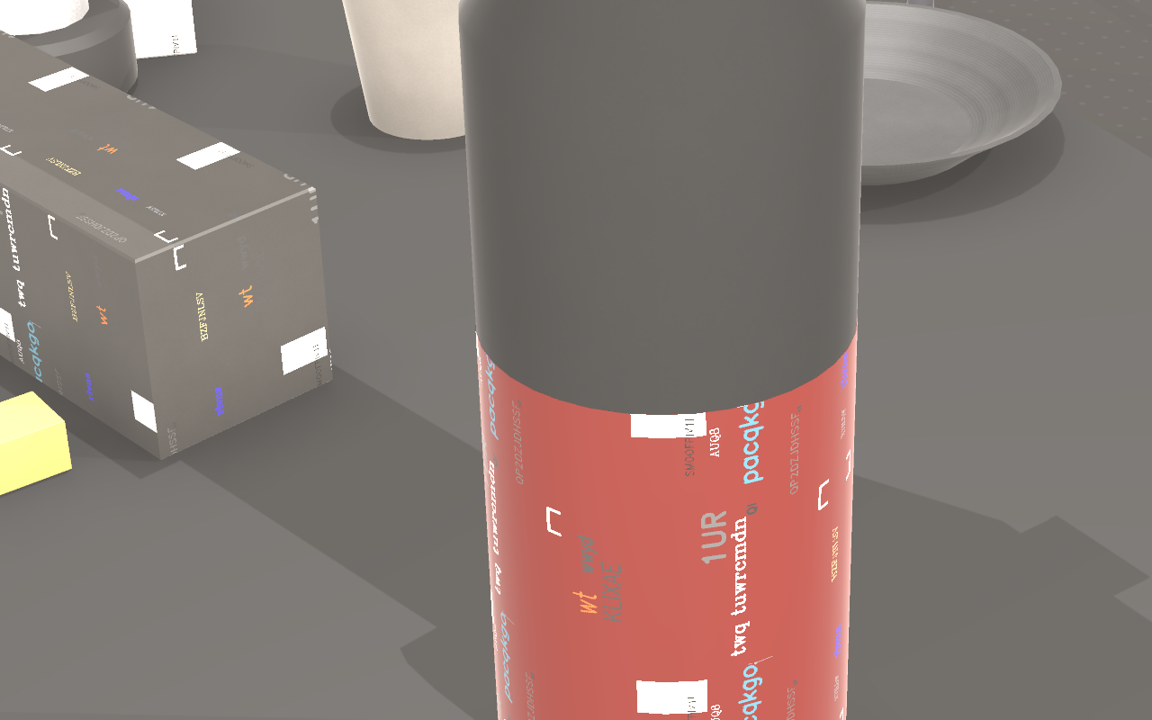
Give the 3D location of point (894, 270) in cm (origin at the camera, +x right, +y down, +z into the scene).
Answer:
(11.5, -3.2, 94.0)

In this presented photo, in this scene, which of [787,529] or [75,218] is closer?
[787,529]

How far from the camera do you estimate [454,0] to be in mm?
1009

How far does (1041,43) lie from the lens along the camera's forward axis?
2.801m

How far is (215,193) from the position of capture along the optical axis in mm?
845

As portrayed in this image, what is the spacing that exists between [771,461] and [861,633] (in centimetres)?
18.9

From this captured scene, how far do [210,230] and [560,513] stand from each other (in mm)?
273

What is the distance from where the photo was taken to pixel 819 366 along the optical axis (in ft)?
1.886

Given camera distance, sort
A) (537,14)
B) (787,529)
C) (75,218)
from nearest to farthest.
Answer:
1. (537,14)
2. (787,529)
3. (75,218)

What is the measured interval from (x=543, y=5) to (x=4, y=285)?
1.308ft

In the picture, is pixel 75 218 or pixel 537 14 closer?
pixel 537 14

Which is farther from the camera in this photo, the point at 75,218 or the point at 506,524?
the point at 75,218

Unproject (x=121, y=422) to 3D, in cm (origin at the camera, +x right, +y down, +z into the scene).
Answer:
(-14.9, 2.1, 85.4)

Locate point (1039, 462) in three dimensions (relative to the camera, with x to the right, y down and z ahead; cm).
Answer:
(14.7, 3.2, 82.7)

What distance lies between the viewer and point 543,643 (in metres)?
0.610

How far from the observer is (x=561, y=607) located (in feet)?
1.968

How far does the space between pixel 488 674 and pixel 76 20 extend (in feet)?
1.450

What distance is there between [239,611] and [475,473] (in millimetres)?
99

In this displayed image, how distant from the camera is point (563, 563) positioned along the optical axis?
593 millimetres

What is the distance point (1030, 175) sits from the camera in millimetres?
1002

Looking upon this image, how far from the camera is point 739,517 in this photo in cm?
58.0

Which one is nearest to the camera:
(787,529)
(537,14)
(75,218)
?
(537,14)

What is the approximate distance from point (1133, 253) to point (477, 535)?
28.9 centimetres
